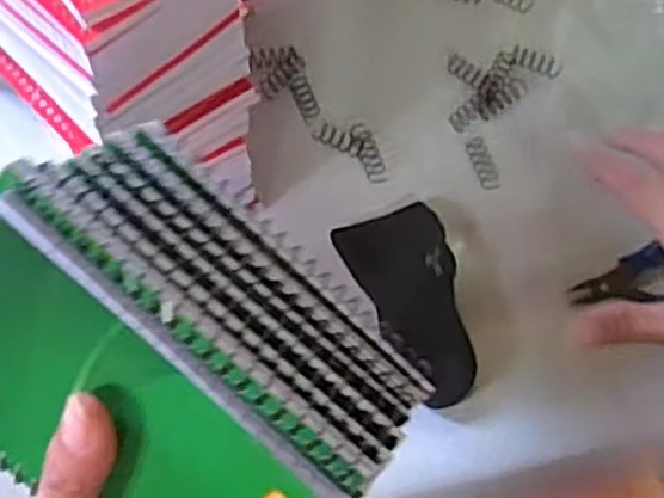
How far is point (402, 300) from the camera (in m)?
0.492
